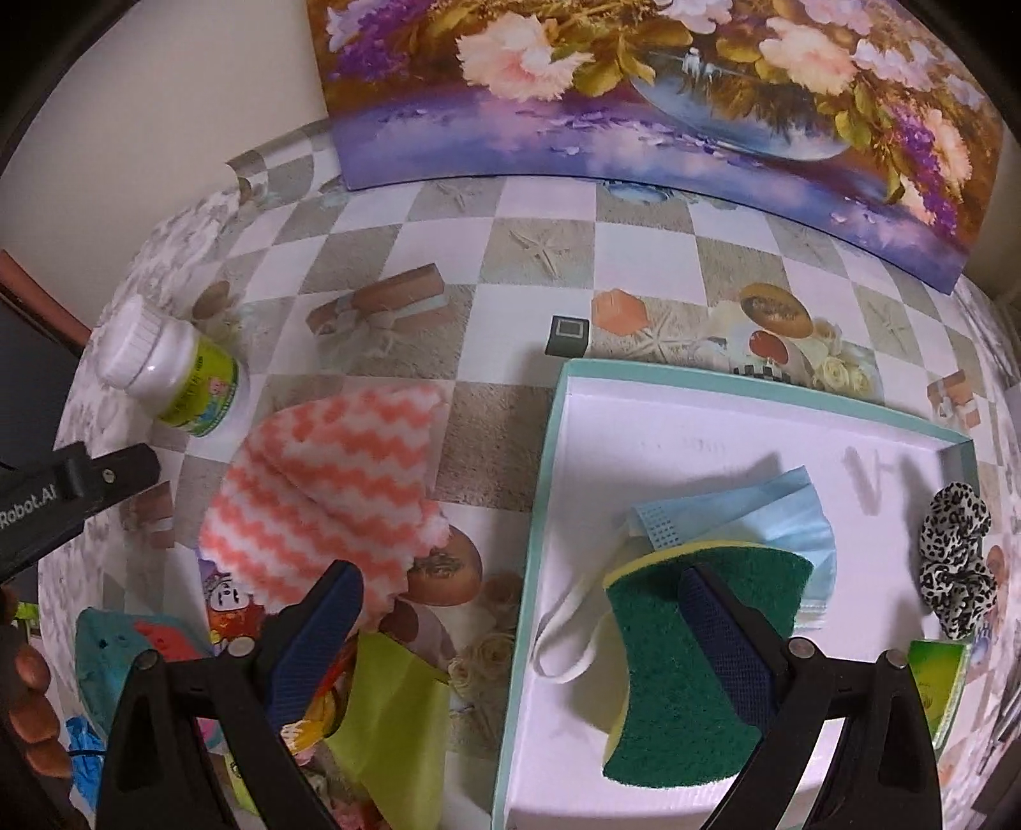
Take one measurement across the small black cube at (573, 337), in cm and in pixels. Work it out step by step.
True size ≈ 2.0 cm
Edges: (549, 334), (588, 340)
Size in the image = √((588 − 549)² + (340 − 334)²) = 39 px
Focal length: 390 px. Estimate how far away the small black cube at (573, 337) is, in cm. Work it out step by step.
Distance from the camera = focal length × true size / size in the image = 390 × 2.0 / 39 = 20.0 cm
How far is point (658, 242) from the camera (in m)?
0.209
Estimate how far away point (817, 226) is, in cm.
20.4
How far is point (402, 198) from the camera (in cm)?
24.5
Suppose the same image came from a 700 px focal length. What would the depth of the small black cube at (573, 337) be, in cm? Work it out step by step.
Distance from the camera = focal length × true size / size in the image = 700 × 2.0 / 39 = 35.9 cm
